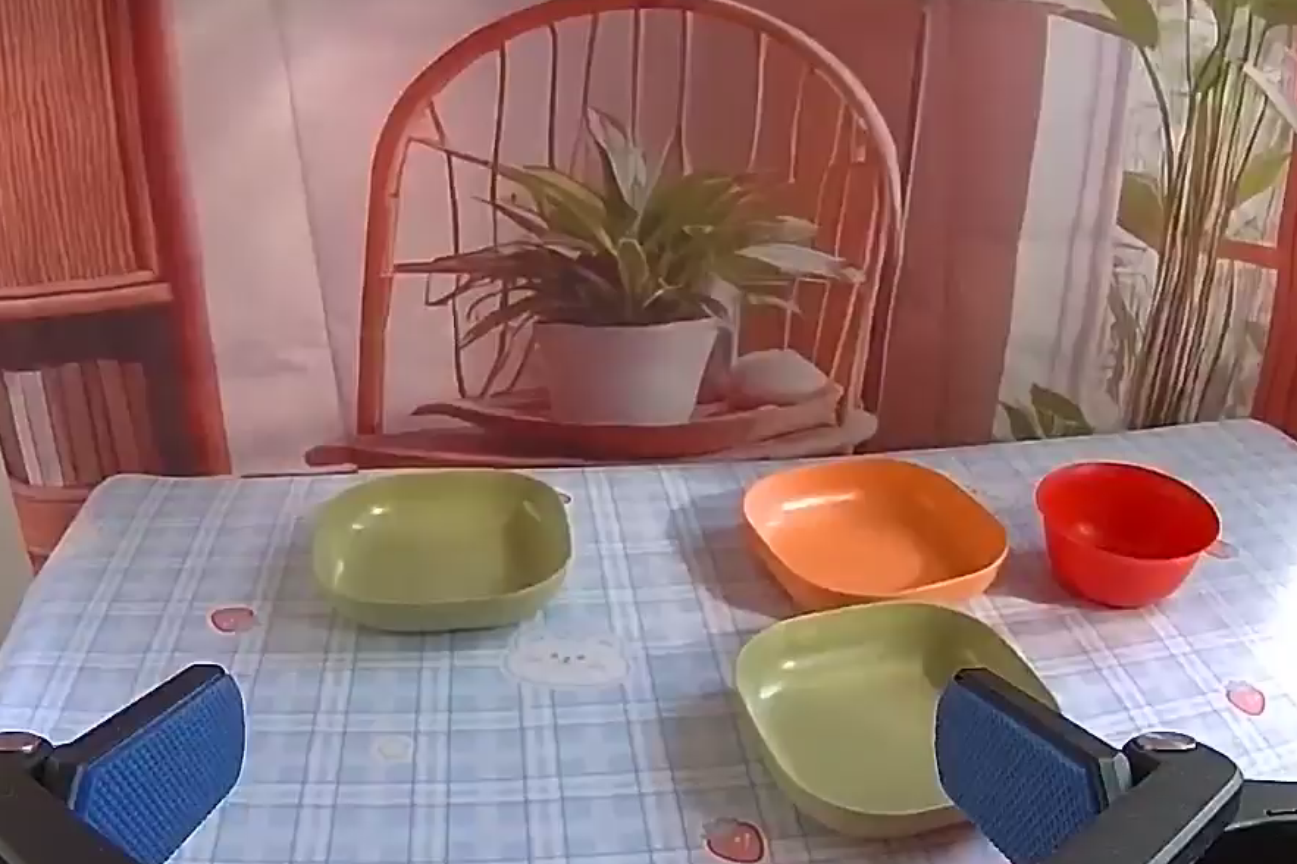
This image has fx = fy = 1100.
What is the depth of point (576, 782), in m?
0.496
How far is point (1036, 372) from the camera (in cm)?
92.4
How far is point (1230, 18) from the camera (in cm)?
78.6
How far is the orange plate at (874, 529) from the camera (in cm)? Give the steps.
Physical size: about 15.8 cm
Edge pixels: (749, 538), (1002, 525)
Size in pixels = sqrt((1002 - 749)^2 + (538 - 525)^2) = 253 px
Distance from the camera = focal length * physical size / size in pixels = 1100 * 15.8 / 253 = 68.7 cm
